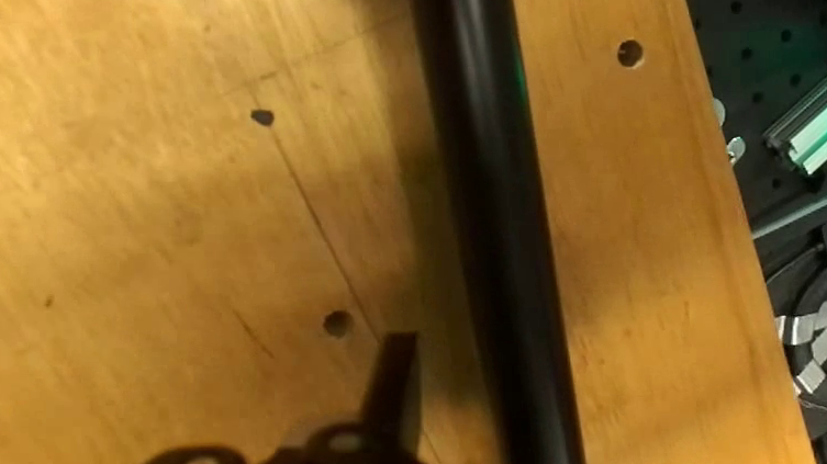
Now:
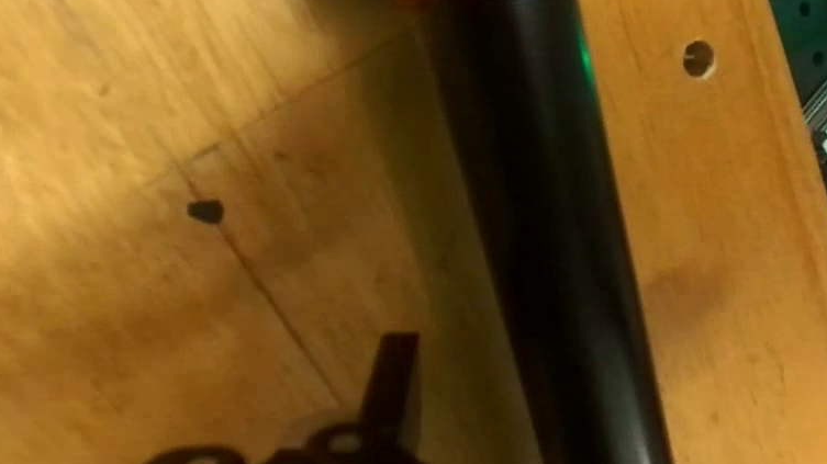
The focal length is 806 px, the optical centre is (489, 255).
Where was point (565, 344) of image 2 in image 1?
[486, 229]
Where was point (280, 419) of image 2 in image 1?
[296, 271]
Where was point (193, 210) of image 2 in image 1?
[254, 115]
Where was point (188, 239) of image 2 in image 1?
[249, 134]
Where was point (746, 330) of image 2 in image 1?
[657, 268]
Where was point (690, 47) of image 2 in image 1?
[623, 44]
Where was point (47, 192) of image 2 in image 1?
[164, 90]
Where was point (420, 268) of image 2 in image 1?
[405, 179]
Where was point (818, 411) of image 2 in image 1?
[717, 345]
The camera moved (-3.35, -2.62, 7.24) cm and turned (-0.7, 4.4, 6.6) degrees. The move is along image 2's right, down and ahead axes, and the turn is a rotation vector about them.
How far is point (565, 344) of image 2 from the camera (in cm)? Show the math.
Match in image 1: (486, 229)
Lens distortion: small
With the camera's turn undone = (486, 229) rotated by (0.7, -4.4, -6.6) degrees = (421, 223)
Shift in x = 421 − 565 = -144 px
Pixels from centre = 421 − 489 = -68 px
Depth = (focal length × move right − pixels from centre × move ahead) ÷ shift = (806 × (-3.35) − (-68) × 7.24) ÷ (-144) = (-2700.1 − (-492.32)) ÷ (-144) = -2207.78 ÷ (-144) = 15.3 cm
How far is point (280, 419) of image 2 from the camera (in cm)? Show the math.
Match in image 1: (296, 271)
Lens distortion: small
With the camera's turn undone = (296, 271) rotated by (0.7, -4.4, -6.6) degrees = (232, 288)
Shift in y = 288 − 419 = -131 px
Pixels from centre = 288 − 255 = 33 px
Depth = (focal length × move down − pixels from centre × move ahead) ÷ shift = (806 × (-2.62) − 33 × 7.24) ÷ (-131) = (-2111.72 − 238.92) ÷ (-131) = -2350.64 ÷ (-131) = 17.9 cm
